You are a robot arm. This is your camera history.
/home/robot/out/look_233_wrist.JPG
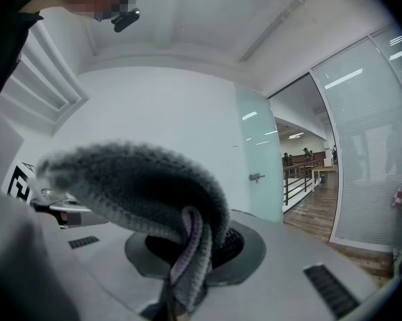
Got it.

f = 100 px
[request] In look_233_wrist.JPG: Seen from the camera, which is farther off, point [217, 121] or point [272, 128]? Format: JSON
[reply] {"result": "point [272, 128]"}
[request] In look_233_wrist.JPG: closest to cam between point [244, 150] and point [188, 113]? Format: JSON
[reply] {"result": "point [188, 113]"}
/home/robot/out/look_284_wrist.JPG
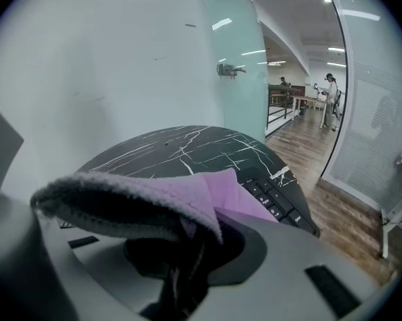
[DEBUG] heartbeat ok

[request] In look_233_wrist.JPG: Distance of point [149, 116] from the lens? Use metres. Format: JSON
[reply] {"result_m": 0.96}
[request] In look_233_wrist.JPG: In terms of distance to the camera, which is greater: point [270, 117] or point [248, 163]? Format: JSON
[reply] {"result": "point [270, 117]"}
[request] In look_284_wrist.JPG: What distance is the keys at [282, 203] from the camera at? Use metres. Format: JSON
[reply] {"result_m": 0.11}
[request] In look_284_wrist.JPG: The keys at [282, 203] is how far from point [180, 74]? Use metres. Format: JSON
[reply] {"result_m": 0.79}
